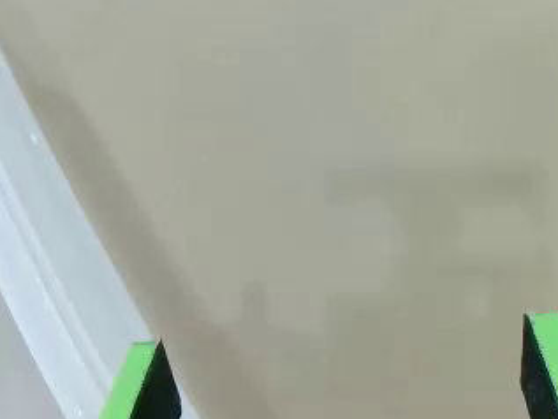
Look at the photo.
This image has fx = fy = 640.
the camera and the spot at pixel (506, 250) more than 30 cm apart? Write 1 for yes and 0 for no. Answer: 0
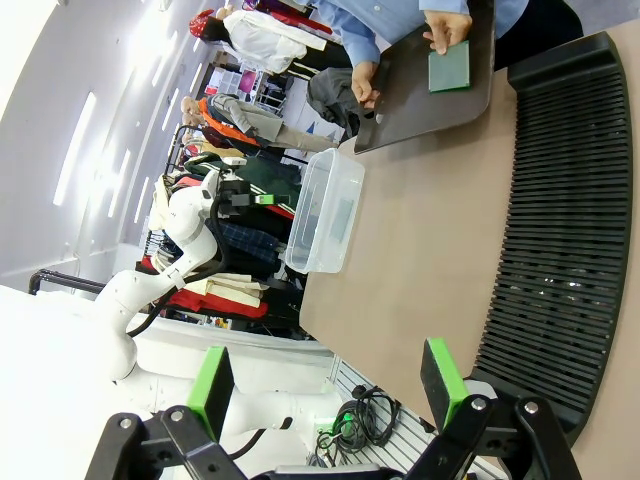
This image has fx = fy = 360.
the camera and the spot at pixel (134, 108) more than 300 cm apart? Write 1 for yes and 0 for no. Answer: 1
